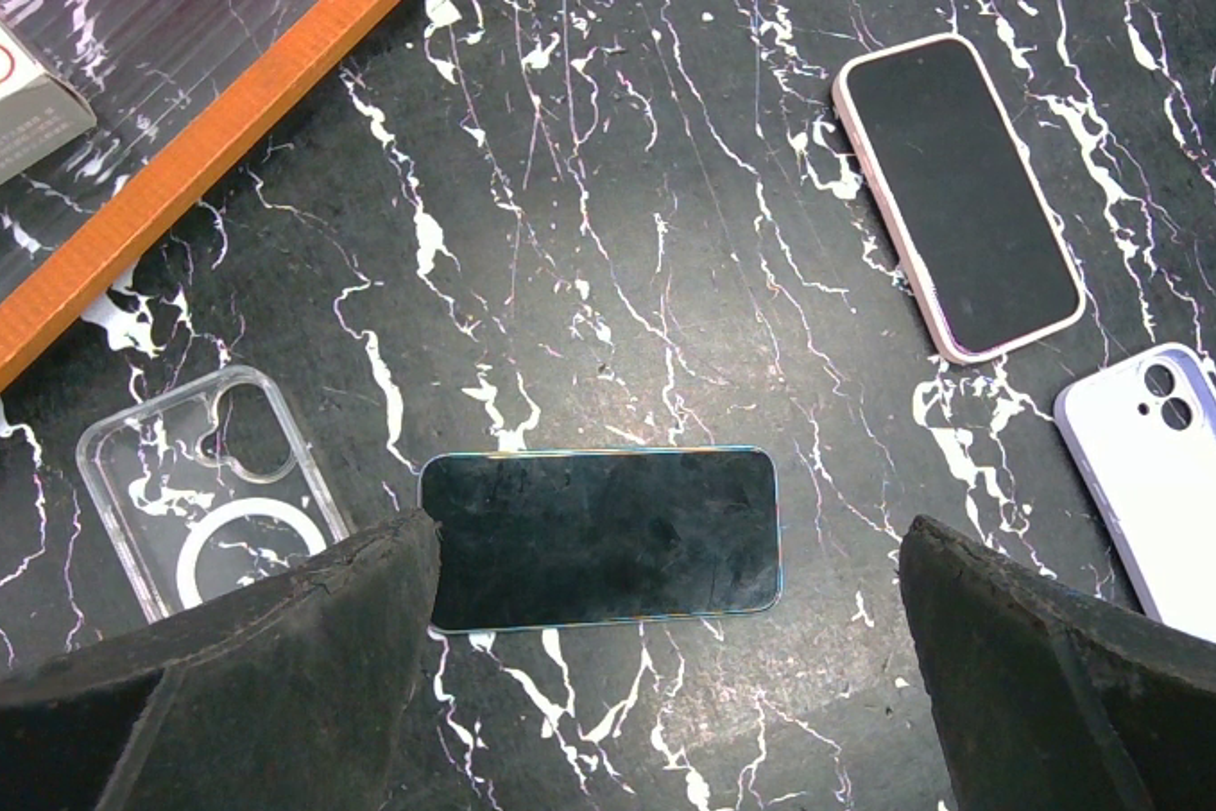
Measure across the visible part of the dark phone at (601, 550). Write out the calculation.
Real span ~ 6.9 cm
Edge pixels: (597, 451), (604, 623)
Span in the image = sqrt((604 - 597)**2 + (623 - 451)**2) = 172 px
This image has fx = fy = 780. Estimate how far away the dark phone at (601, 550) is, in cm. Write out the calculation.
Distance = focal length * real span / span in the image = 780 * 6.9 / 172 = 31.3 cm
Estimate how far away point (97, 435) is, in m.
0.299
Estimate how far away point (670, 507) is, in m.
0.321
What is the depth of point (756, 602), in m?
0.321
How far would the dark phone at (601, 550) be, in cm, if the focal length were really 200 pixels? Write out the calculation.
Distance = focal length * real span / span in the image = 200 * 6.9 / 172 = 8.0 cm
